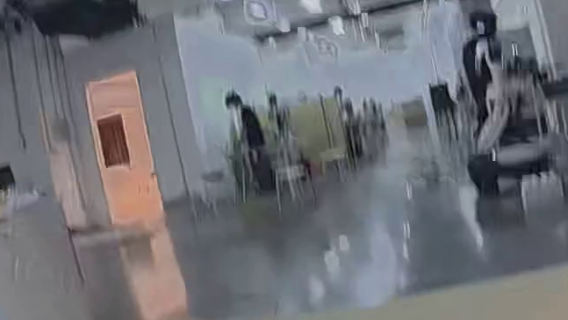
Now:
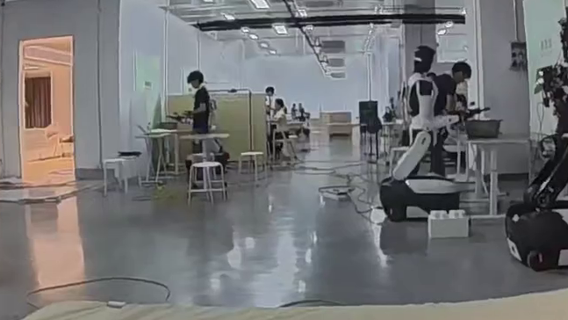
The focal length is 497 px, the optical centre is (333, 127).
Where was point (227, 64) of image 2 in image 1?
[292, 71]
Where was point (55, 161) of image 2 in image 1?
[141, 196]
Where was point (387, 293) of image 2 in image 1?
[489, 268]
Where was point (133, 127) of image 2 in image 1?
[212, 149]
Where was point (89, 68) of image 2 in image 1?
[158, 100]
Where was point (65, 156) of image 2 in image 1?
[150, 190]
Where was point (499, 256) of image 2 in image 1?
out of view
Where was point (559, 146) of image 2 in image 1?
out of view
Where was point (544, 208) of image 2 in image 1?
out of view
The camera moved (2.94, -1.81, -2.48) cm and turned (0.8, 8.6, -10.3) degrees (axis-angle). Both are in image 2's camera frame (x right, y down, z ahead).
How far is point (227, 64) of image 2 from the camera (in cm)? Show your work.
Match in image 1: (292, 71)
Lens distortion: small
With the camera's turn undone = (292, 71) rotated by (-0.8, -8.6, 10.3) degrees = (226, 63)
Shift in x = 226 − 227 = -1 px, too small to triangulate
Depth ≈ 768.0 cm
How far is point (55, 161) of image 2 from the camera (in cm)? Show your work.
Match in image 1: (141, 196)
Lens distortion: too large to triangulate
Depth ≈ 672.0 cm
